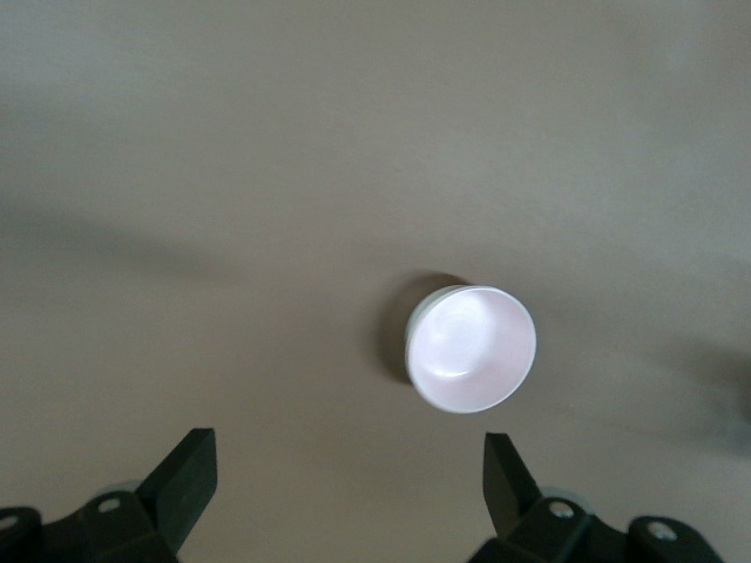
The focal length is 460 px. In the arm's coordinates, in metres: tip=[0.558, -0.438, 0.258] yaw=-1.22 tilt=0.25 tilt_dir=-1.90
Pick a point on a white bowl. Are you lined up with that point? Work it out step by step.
White bowl: pixel (471, 333)
Spot straight below the gripper: (311, 288)
Offset right in the image ≈ 0.148 m
Offset up in the image ≈ -0.051 m
Image right, in the arm's axes = (cos(yaw), sin(yaw)) = (cos(-1.22), sin(-1.22)) = (0.344, -0.939)
Image up, in the arm's axes = (-sin(yaw), cos(yaw)) = (0.939, 0.344)
Move = offset right · image right + offset up · image up = 0.148 · (0.344, -0.939) + (-0.051) · (0.939, 0.344) = (0.003, -0.157) m
New position = tip + move = (0.558, -0.438) + (0.003, -0.157) = (0.561, -0.595) m
Distance to move = √(0.003² + (-0.157)²) = 0.157 m
Lined up (within 0.02 m)? 0.157 ≥ 0.02, so no
